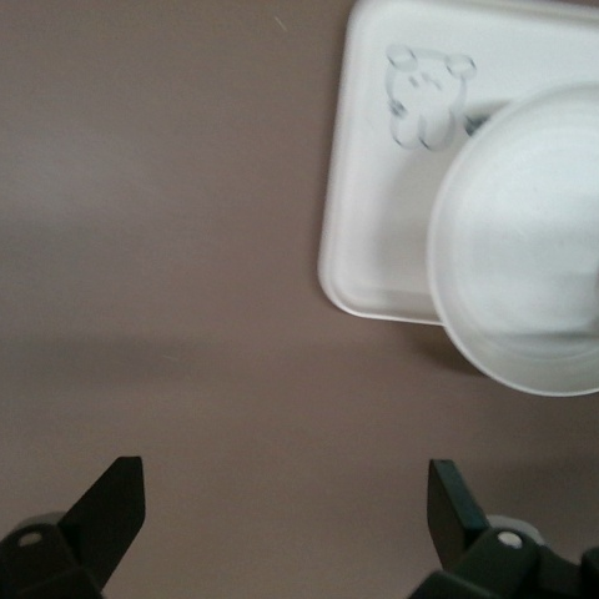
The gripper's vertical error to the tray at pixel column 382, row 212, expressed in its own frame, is 111 mm up.
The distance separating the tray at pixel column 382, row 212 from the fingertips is 220 mm.
